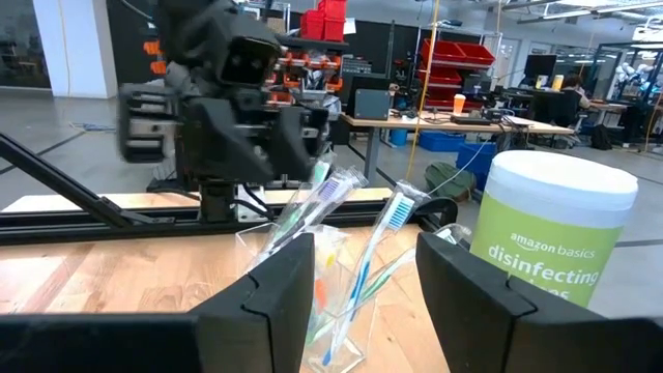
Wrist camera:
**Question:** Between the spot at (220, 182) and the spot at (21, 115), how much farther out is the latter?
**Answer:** 4.03 m.

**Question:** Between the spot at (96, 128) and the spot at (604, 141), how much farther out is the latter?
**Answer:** 1.30 m.

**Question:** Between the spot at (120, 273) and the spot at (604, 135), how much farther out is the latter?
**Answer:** 4.86 m.

